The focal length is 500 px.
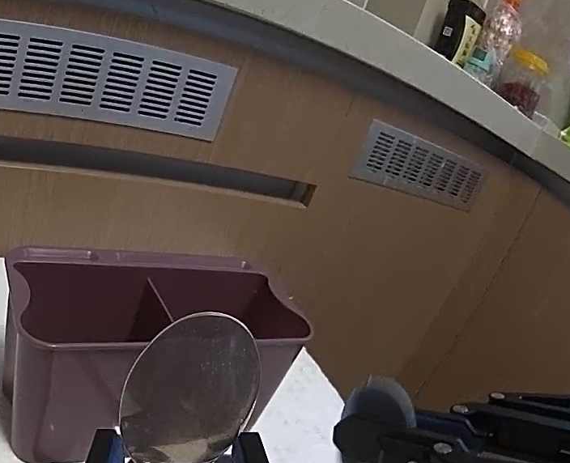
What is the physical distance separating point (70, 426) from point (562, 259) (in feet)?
2.54

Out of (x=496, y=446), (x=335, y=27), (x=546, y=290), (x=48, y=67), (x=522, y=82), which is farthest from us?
(x=522, y=82)

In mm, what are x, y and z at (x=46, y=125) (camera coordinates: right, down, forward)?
(-206, -101, 403)

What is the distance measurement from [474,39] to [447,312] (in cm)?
59.1

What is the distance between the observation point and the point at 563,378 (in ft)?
2.33

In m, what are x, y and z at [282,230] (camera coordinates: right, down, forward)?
(-0.002, -0.002, 0.611)

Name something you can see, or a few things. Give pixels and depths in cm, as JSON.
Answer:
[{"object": "round disc", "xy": [384, 405], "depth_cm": 19.4}, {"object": "metal spoon", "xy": [191, 385], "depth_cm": 12.1}, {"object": "purple caddy", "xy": [52, 405], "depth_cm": 23.4}]

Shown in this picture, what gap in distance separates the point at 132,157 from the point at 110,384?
0.28m

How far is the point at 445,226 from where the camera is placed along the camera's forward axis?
788mm

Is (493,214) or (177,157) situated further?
(493,214)

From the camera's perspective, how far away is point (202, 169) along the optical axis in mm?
524

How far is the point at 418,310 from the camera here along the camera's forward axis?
2.875ft

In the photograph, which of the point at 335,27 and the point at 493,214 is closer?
the point at 335,27

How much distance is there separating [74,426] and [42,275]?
0.308ft

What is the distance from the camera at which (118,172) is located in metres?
0.48

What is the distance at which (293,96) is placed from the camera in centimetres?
52.7

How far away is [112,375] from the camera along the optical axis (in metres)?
0.24

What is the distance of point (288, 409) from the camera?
409 mm
